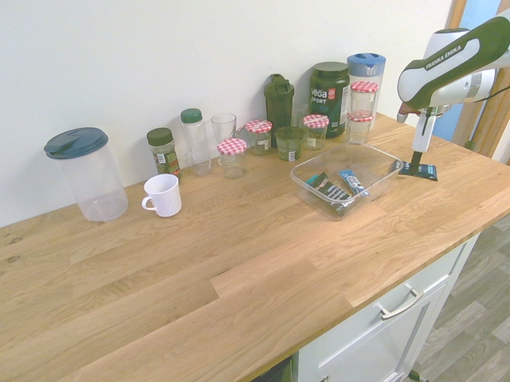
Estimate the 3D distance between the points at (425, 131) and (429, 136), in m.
0.014
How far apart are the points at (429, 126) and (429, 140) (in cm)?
3.2
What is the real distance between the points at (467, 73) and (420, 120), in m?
0.223
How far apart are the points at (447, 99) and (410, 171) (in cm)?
26.4
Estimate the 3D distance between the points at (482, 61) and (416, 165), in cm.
38.7
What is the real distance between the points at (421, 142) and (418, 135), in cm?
1.7
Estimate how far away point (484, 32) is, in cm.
46.1
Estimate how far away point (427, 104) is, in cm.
62.9
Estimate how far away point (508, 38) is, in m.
0.439
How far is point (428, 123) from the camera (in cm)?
71.9
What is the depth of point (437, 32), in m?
0.664
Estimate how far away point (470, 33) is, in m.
0.485
